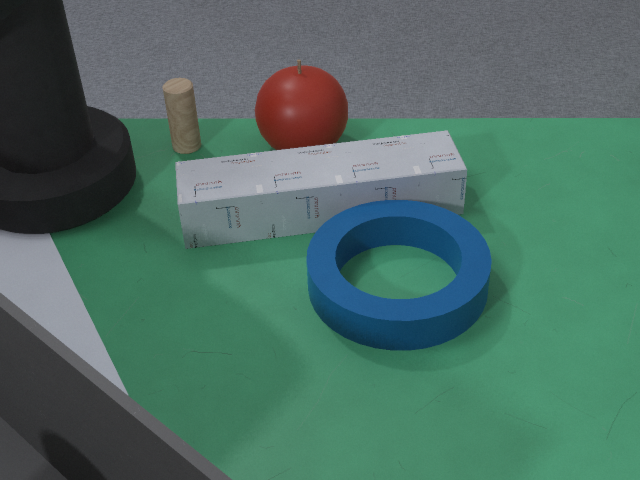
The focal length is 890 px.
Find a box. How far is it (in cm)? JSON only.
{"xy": [312, 186], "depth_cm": 56.8}
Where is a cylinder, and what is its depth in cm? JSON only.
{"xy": [182, 115], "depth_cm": 64.6}
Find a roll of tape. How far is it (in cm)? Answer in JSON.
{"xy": [398, 315], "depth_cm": 49.6}
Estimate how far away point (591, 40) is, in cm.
228.5
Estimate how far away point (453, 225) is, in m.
0.556
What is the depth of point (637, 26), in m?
2.336
